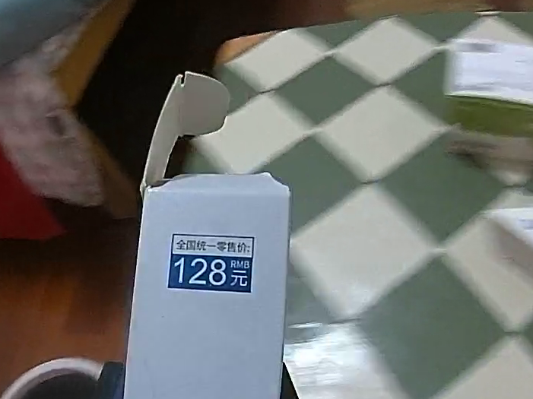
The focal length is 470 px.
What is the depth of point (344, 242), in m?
0.311
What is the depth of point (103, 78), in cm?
139.6
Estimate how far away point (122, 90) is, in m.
1.319
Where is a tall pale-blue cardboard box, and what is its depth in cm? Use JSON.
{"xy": [201, 384], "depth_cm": 9.8}
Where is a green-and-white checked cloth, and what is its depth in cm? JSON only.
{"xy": [462, 363], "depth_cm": 23.9}
